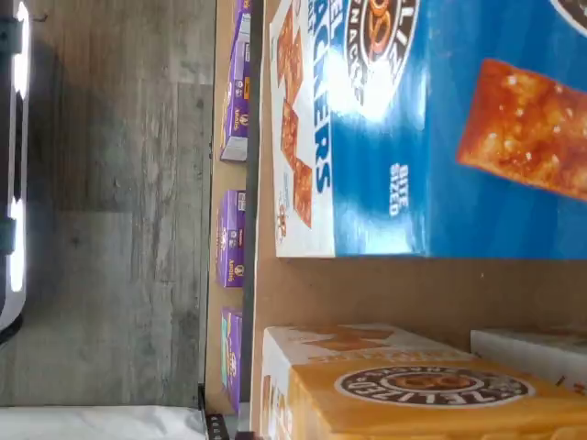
- Is point <415, 325> more remote from the camera than point <185, 315>? Write 1 for yes and 0 for no.
- 0
- What's the camera's distance to point <515, 287>? Reply in plain English.
- Estimated at 36.1 centimeters.
- Which lies at a shorter distance from the camera: point <414, 180> or point <367, 324>? Reply in plain English.
- Point <414, 180>.
- please estimate depth for point <502, 155>
Reply in plain English.
- Around 12.3 centimeters.
- What distance is there between point <185, 315> and point <502, 155>? Reply in plain English.
- I get 95.2 centimeters.
- What's the z-distance of point <503, 122> from the camera? Reply in plain English.
- Maybe 12.4 centimeters.
- Measure the straight-line distance from point <503, 122> to point <414, 180>. Reply in plain English.
- Close to 2.3 centimeters.
